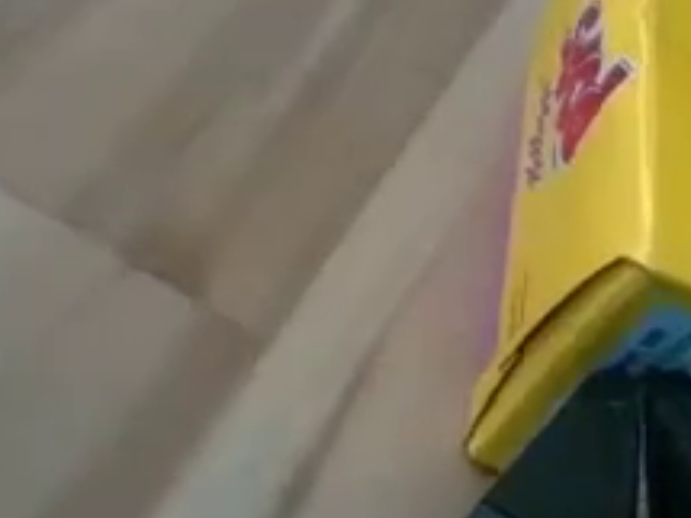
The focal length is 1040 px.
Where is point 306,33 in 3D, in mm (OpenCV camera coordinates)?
(-5, -33, 155)

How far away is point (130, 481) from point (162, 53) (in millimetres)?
60

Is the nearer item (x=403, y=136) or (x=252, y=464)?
(x=252, y=464)

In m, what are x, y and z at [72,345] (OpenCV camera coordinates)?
(-0.028, 0.009, 0.118)

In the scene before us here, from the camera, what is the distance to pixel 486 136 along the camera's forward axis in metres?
0.15

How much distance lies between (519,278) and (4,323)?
0.177ft

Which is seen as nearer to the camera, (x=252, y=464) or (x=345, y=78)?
(x=252, y=464)

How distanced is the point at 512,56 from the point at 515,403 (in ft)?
0.25

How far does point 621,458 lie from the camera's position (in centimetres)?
8.0

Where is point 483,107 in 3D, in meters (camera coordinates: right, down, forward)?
(0.021, -0.023, 0.157)

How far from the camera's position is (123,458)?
0.11 meters

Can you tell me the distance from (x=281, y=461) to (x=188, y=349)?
0.054 ft

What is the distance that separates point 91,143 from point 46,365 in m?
0.03

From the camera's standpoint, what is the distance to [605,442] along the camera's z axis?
0.273ft

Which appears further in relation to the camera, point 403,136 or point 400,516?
point 403,136

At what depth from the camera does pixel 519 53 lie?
16.6 centimetres

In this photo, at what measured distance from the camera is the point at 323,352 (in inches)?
4.95

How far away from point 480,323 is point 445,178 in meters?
0.02

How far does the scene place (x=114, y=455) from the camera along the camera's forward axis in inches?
4.43

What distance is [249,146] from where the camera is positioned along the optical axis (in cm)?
14.0

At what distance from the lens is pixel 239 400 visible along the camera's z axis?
119mm
